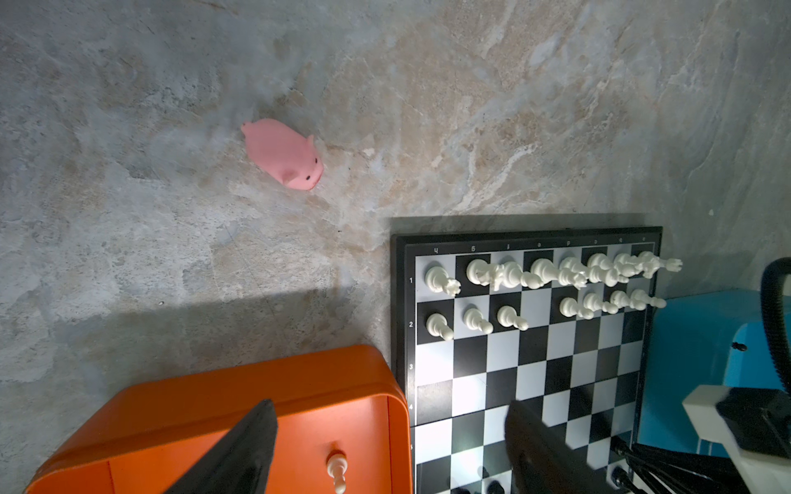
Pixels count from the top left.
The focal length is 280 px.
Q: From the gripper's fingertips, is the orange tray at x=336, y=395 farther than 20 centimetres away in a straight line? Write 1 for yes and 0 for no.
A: 0
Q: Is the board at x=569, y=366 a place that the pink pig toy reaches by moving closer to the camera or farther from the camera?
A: farther
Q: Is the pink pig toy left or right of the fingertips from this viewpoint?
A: left
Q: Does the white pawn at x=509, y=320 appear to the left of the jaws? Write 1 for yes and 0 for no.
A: 0
